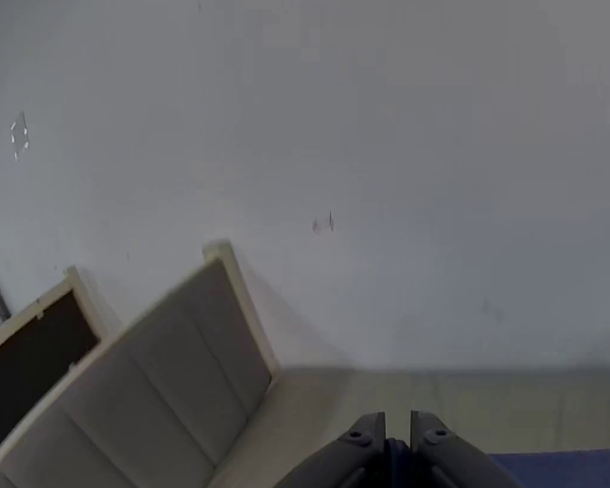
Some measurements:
> In this picture, how far from the camera is the spot at pixel (440, 180) (centimeters)?
55.9
> I need the actual distance from the spot at pixel (211, 82) to the spot at pixel (322, 368), not the on-screen one. Report lengths in centimeters.
73.7
> Depth estimate for the spot at pixel (211, 445), please. Report lengths in centimeters.
64.4
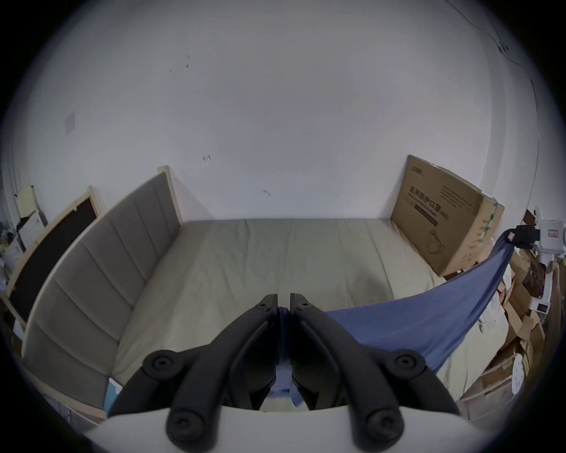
> In this picture, how far from the camera is the spot at pixel (343, 218) (centimeters)?
107.8
> I need the actual distance from the spot at pixel (317, 198) to the spot at pixel (205, 272), not the on-screen one. Report lengths in centimeters.
73.9
> Depth estimate for the spot at pixel (197, 116), please. Report lengths in centimeters.
67.2
